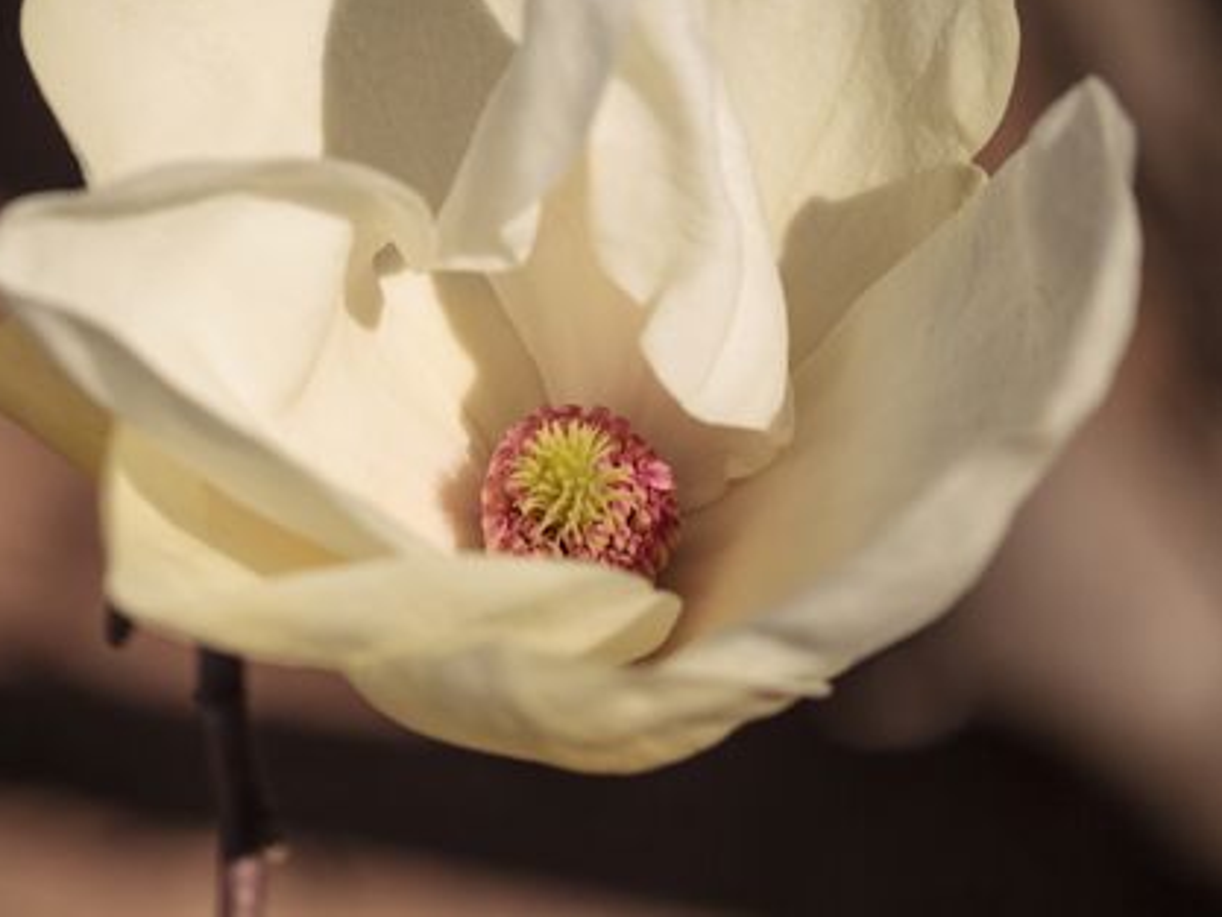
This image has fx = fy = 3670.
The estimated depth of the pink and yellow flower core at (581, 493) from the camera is 31.5 centimeters.
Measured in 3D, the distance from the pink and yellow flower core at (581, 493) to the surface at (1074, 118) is 5.9 centimeters.
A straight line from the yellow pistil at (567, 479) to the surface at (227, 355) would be 3.6 centimeters long.
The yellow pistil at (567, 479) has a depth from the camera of 31.3 centimeters.
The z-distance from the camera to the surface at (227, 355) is 29.1 centimeters.
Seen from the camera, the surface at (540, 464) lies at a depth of 31.4 centimeters.
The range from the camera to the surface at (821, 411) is 30.8 centimeters.
